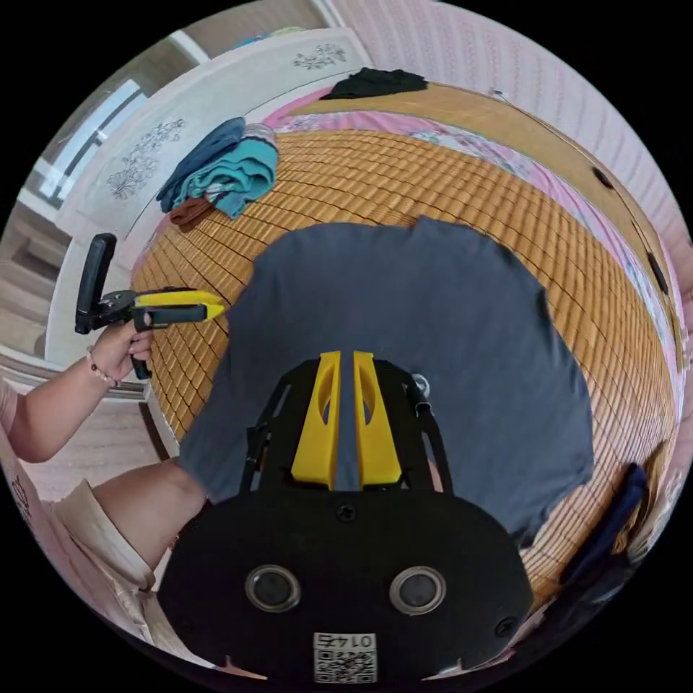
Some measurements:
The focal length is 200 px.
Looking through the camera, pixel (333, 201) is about 27.8 cm away.
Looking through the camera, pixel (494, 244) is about 20.6 cm away.
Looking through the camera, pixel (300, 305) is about 25.3 cm away.
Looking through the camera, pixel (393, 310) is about 22.6 cm away.
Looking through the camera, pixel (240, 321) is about 27.3 cm away.
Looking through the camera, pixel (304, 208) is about 28.8 cm away.
